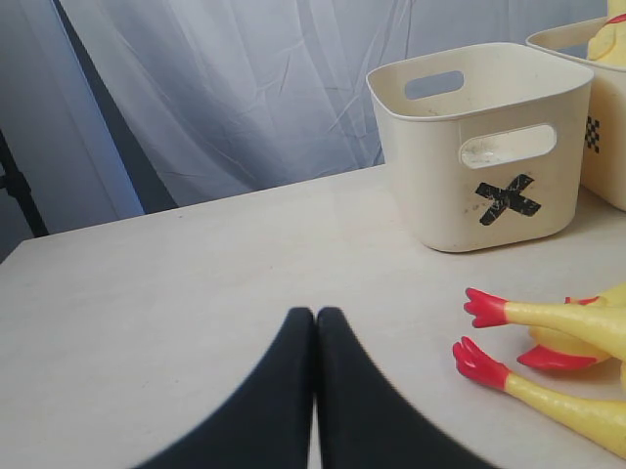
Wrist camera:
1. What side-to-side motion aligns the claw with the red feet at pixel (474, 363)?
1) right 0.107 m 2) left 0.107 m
1
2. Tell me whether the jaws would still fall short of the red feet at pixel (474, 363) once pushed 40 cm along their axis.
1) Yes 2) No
2
